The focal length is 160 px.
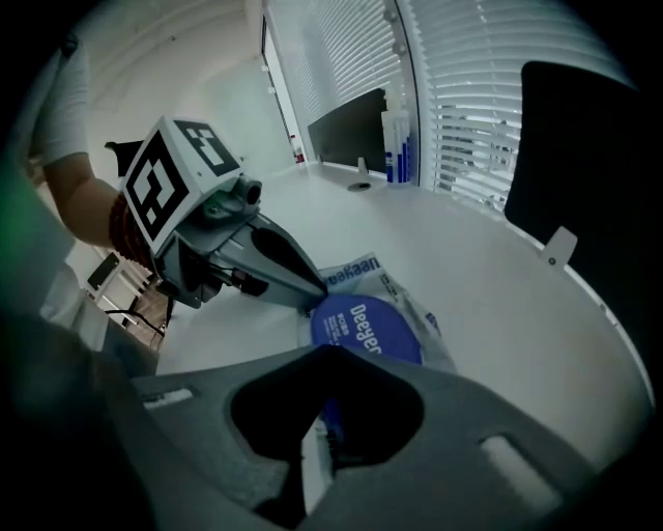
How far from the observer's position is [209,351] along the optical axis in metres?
0.15

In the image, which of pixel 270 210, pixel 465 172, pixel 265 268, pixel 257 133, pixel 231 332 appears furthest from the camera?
pixel 257 133

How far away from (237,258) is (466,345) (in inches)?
7.78

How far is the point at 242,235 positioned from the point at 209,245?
0.03 metres

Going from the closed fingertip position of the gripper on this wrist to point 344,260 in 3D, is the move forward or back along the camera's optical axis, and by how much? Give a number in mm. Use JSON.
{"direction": "forward", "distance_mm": 108}

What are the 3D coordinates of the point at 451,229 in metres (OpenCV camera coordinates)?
(0.186, -0.056, 0.211)

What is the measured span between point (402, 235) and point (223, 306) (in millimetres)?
284

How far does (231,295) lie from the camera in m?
0.21

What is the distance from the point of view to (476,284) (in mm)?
141

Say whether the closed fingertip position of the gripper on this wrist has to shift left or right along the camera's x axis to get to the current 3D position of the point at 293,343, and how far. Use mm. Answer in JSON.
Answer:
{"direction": "left", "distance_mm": 32}

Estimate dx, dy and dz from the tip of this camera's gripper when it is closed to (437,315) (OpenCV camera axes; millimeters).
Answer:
(108, -4, 25)

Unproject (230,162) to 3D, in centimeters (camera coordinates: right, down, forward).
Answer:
(-8.1, -8.1, 9.7)

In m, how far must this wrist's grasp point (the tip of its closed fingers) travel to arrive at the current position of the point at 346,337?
0.02

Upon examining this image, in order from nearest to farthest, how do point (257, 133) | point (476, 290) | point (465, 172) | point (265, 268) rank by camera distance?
1. point (265, 268)
2. point (476, 290)
3. point (465, 172)
4. point (257, 133)

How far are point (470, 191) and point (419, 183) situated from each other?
0.14m

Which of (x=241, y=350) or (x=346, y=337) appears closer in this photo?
(x=346, y=337)

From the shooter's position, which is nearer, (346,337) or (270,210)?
(346,337)

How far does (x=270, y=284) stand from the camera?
0.374 feet

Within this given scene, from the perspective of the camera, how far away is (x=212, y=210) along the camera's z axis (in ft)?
0.29

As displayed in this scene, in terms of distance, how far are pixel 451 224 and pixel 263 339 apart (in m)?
0.31

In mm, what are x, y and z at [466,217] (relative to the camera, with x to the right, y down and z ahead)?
(237, -85, 223)

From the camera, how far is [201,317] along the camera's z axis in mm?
186

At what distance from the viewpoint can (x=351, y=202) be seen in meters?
0.34

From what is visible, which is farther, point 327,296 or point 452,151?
point 452,151

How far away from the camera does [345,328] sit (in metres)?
0.12

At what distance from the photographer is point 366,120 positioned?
34.7 centimetres

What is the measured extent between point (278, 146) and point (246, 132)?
457 mm
